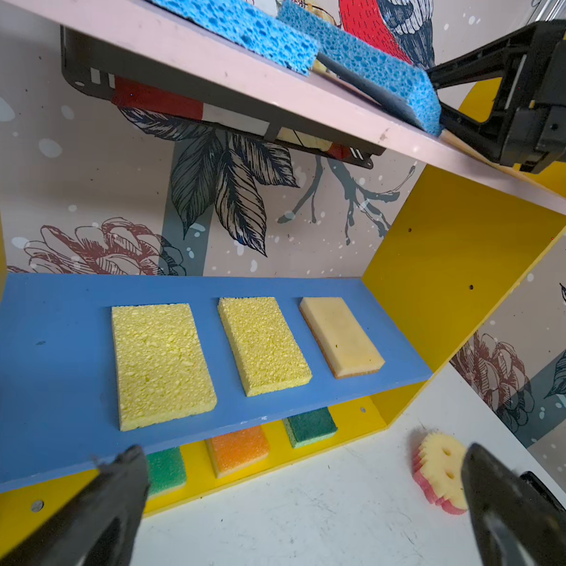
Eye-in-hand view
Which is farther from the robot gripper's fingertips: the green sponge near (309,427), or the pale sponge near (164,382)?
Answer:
green sponge
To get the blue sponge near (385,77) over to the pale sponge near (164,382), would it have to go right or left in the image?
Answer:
left
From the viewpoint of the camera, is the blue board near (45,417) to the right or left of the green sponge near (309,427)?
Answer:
left
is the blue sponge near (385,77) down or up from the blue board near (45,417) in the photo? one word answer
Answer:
up
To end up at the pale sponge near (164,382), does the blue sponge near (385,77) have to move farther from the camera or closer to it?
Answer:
farther
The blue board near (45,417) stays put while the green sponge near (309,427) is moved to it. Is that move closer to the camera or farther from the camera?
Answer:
closer
